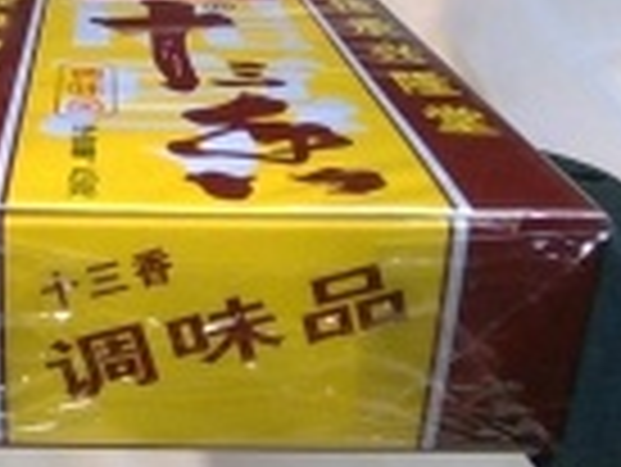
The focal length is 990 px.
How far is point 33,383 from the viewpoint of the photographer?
8.0cm

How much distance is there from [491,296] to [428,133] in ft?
0.06

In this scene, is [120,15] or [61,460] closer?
[120,15]

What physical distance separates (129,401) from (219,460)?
0.14 metres

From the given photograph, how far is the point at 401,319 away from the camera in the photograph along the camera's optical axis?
84 mm

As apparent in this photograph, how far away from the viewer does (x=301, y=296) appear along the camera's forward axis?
81 mm

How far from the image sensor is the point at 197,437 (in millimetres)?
85

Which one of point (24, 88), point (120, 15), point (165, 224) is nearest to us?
point (165, 224)

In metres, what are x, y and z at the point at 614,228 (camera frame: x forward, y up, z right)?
(0.086, 0.001, 0.024)

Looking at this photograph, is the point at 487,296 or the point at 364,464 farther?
the point at 364,464

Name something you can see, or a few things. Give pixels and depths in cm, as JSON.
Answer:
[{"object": "yellow-and-maroon seasoning box", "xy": [201, 201], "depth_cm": 7.9}]

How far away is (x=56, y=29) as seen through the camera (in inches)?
5.08

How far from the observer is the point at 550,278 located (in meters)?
0.09

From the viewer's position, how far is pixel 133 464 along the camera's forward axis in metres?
0.21

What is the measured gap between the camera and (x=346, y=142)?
0.09 m

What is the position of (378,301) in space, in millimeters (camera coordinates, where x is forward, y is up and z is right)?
(83, -5, 5)

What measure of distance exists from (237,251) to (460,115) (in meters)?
0.03
